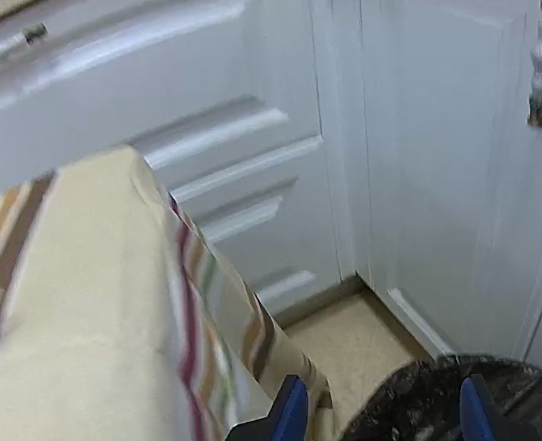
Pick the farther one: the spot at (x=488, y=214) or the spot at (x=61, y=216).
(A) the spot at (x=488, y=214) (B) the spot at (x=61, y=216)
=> A
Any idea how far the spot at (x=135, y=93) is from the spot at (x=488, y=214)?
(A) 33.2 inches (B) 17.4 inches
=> B
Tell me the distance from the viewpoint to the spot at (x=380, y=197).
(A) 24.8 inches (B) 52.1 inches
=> A
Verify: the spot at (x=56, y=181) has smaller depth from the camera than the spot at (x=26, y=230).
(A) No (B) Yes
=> A
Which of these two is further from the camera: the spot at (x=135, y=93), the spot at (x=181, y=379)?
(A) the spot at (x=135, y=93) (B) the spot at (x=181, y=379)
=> A
